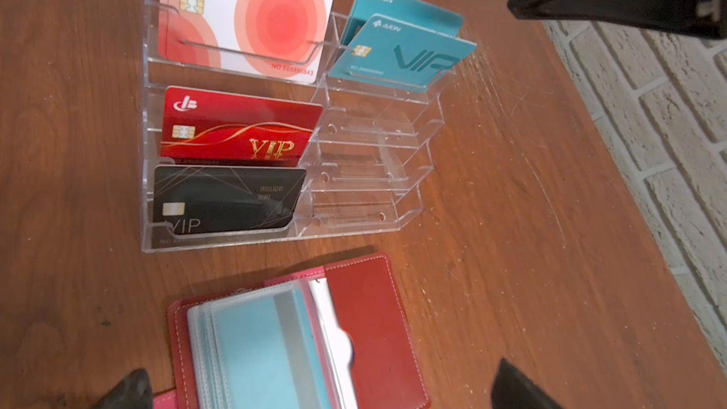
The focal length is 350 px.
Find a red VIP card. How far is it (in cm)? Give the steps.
Pixel: (218, 128)
Opposite edges: (163, 123), (309, 139)
Span in the image = sqrt((309 - 163)^2 + (139 - 123)^2) = 147 px
Actual span: about 8.4 cm
Depth = focal length * actual span / span in the image = 350 * 8.4 / 147 = 20.0 cm
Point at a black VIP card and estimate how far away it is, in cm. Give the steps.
Pixel: (207, 199)
Opposite edges: (154, 199), (296, 201)
Span in the image = sqrt((296 - 154)^2 + (201 - 199)^2) = 142 px
Actual span: about 8.4 cm
Depth = focal length * actual span / span in the image = 350 * 8.4 / 142 = 20.7 cm
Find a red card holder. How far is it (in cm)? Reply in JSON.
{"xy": [389, 385], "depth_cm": 23.2}
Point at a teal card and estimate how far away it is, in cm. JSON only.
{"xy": [399, 55], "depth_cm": 23.5}
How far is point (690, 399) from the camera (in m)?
0.414
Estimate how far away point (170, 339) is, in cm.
19.0
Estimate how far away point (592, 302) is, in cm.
39.5
